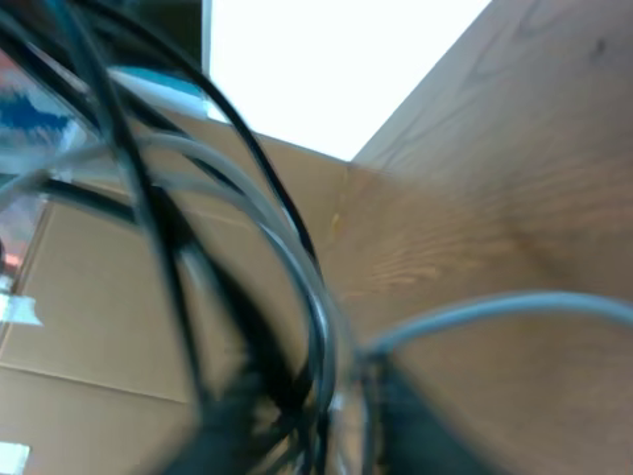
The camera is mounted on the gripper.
From this vantage point, how far off is the spot at (235, 234), in metres?
Somewhere near 0.919 m.
How far away does the spot at (402, 156) sit from the point where this was shot, in metres?
0.681 m.
Is the spot at (50, 110) in excess of 2 m from the lens? (yes/no)
No
Tell me the distance from the camera to the spot at (526, 177). Use metres.
Close to 0.370 m.
how far between the spot at (526, 177) and the spot at (235, 234)
Use metres.
Best guess: 0.655 m.
Find the distance between the spot at (334, 219) and the camera. Use metres.
About 0.997 m from the camera.
I'd like the distance from the camera to the spot at (278, 115). Use metres.
Depth: 0.909 m.
Camera distance of the spot at (23, 102), in metres?
Maybe 0.871 m.
